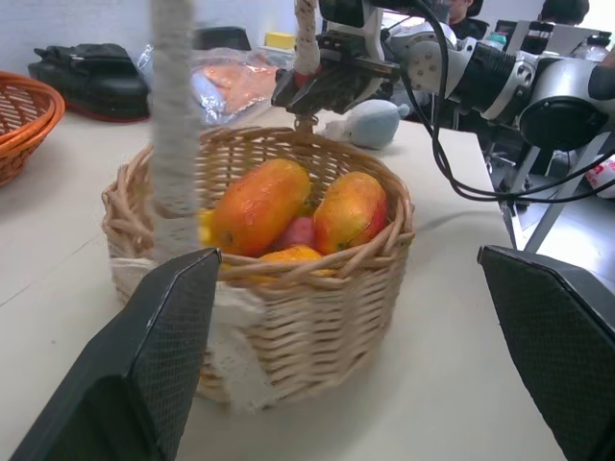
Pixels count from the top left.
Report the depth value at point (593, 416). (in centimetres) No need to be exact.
6 cm

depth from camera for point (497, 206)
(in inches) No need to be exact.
19 in

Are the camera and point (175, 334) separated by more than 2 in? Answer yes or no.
yes

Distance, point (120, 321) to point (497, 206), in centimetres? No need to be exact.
49 cm

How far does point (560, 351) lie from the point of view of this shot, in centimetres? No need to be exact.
7 cm

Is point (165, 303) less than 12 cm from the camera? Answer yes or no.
yes

